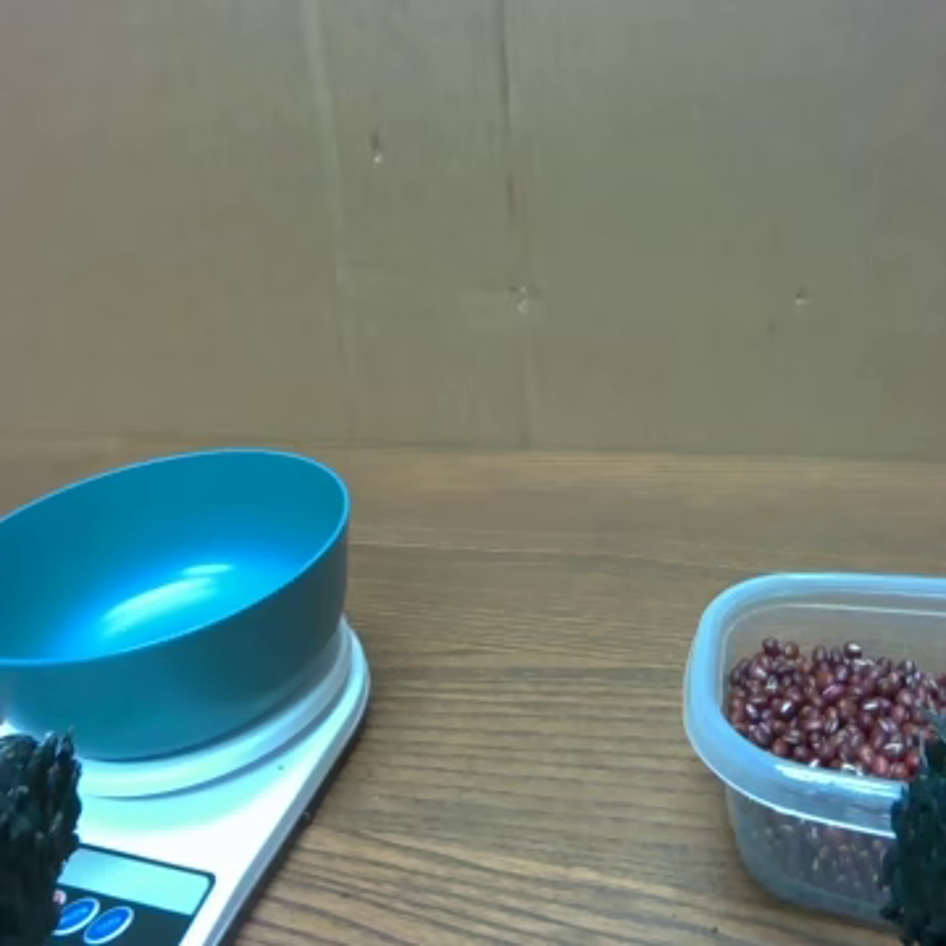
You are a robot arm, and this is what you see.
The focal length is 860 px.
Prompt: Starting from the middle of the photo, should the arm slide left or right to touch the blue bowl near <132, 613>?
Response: left

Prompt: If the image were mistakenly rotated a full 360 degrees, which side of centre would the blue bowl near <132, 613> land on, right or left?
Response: left

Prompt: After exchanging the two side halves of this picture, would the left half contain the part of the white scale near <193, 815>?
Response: no

